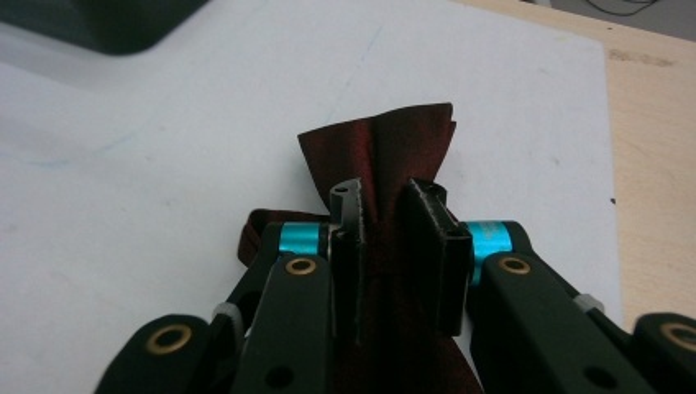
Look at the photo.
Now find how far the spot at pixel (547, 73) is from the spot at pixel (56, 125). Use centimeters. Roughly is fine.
Just about 24 centimeters.
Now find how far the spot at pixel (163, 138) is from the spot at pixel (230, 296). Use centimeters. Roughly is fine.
Just about 11 centimeters.
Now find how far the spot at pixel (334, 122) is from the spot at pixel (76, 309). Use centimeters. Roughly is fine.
Just about 12 centimeters.
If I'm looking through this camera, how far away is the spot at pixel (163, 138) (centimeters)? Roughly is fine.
Roughly 15 centimeters.
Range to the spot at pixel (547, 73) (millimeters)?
Depth: 195 millimeters.
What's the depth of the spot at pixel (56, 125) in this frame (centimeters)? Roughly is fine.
Maybe 15 centimeters.
